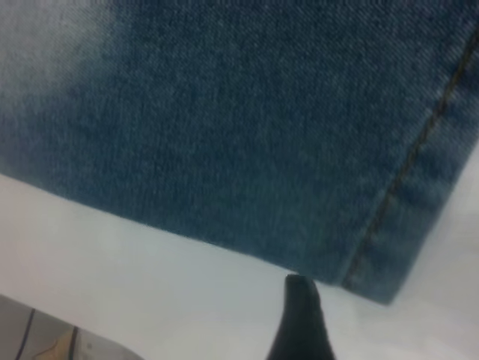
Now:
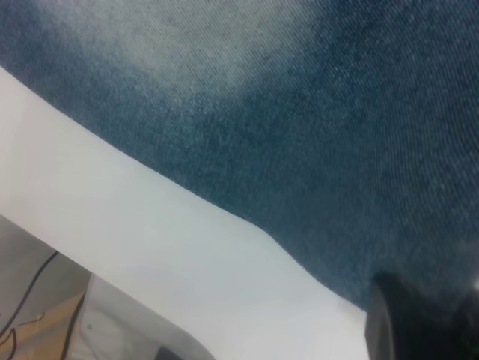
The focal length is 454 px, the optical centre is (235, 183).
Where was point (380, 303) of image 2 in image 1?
on the gripper
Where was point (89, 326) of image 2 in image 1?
[89, 347]
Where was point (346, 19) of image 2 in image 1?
out of view
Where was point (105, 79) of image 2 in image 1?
out of view
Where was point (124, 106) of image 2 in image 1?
out of view
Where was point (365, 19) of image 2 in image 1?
out of view
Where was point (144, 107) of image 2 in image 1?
out of view
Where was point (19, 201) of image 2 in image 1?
out of view
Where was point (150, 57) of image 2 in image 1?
out of view
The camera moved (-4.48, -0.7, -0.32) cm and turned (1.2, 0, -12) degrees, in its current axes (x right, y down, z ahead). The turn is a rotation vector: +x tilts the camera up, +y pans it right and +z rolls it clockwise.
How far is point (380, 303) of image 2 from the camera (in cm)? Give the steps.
In image 1: it moves with the camera, so can't triangulate
Estimated depth ≈ 10.7 cm
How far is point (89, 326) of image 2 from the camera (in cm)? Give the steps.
In image 1: (89, 347)
Lens distortion: small
Corrected for the turn = (89, 347) rotated by (-1.2, 0, 12) degrees = (56, 323)
Shift in x = 56 − 89 = -33 px
Pixels from centre = 56 − 235 = -179 px
Depth = (focal length × move right − pixels from centre × move ahead) ÷ shift = (454 × (-4.48) − (-179) × (-0.32)) ÷ (-33) = (-2033.92 − 57.28) ÷ (-33) = -2091.2 ÷ (-33) = 63.4 cm
